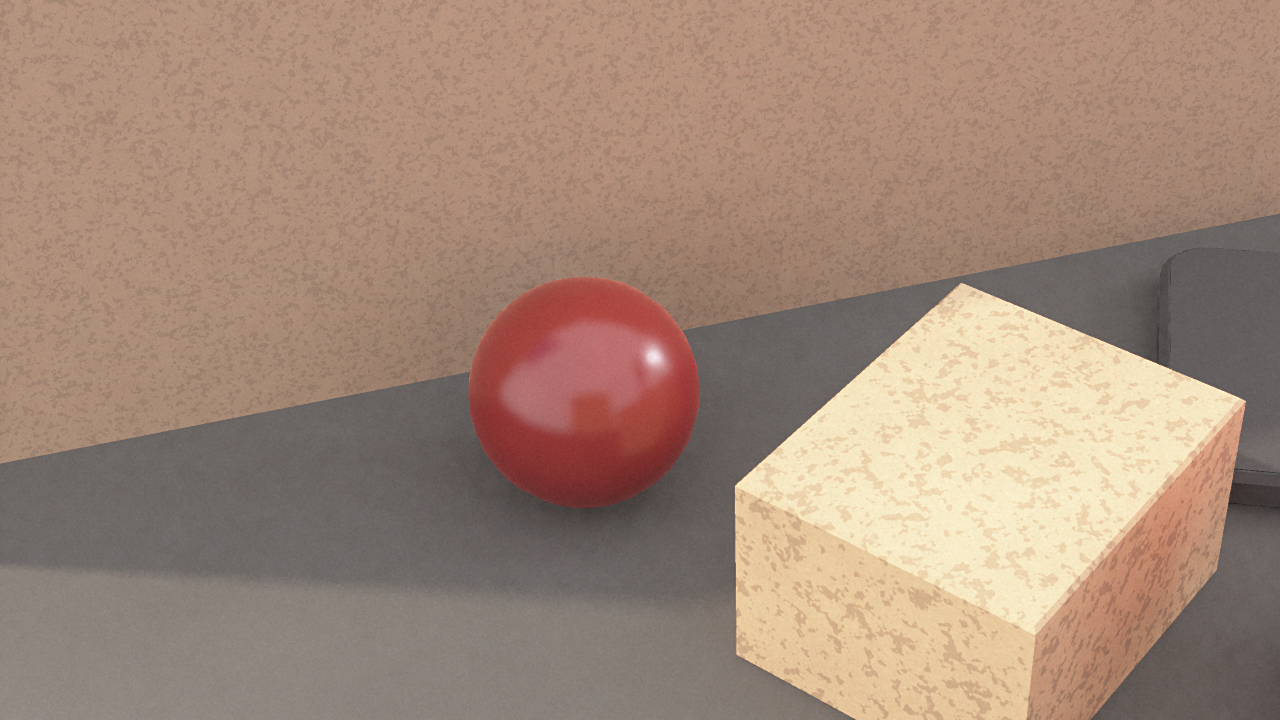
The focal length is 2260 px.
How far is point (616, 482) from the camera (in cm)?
40.6
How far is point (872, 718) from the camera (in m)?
0.38
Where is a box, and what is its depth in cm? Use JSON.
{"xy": [983, 522], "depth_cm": 35.9}
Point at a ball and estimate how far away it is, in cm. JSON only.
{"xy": [583, 392], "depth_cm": 39.7}
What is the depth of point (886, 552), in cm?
35.4
